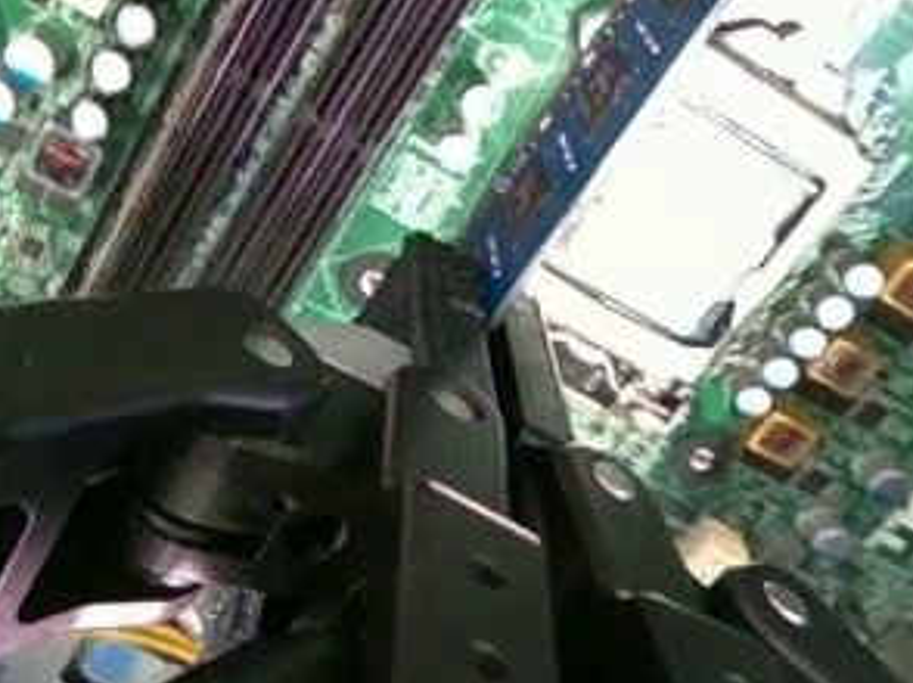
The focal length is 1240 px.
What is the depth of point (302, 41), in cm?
19.9
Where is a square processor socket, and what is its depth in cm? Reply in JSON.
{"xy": [728, 181], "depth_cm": 20.8}
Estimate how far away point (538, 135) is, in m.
0.168
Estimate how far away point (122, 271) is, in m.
0.215
